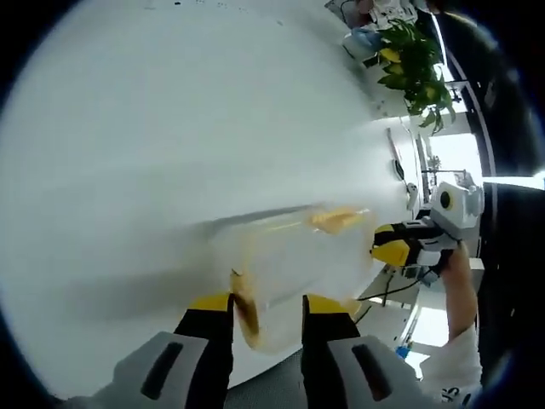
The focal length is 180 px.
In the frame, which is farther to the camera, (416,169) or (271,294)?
(416,169)

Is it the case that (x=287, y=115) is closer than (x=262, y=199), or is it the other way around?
(x=262, y=199)

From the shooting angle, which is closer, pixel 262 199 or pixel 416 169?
pixel 262 199

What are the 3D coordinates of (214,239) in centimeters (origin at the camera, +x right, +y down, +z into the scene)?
(-5.2, 2.6, 15.9)

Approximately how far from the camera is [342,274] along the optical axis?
0.288 m

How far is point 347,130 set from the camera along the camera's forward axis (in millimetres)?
313

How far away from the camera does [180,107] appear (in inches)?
5.40

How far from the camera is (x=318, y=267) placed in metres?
0.245

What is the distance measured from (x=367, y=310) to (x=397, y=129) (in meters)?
2.717

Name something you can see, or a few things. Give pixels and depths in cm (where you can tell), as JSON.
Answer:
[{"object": "yellow latch", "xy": [246, 305], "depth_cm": 10.5}, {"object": "potted plant", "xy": [410, 52]}, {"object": "white table", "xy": [170, 136], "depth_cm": 13.5}, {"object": "clear plastic food container", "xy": [294, 264]}]

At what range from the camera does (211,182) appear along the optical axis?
0.159 metres

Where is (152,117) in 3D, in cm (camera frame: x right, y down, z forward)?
(-10.9, -8.6, 12.2)

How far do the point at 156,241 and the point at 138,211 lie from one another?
0.029 meters

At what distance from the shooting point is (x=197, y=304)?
8.6cm

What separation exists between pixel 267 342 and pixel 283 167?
228 millimetres

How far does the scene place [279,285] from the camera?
0.661 ft

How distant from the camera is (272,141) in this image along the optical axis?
20.0 cm

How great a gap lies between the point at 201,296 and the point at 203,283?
0.044 ft
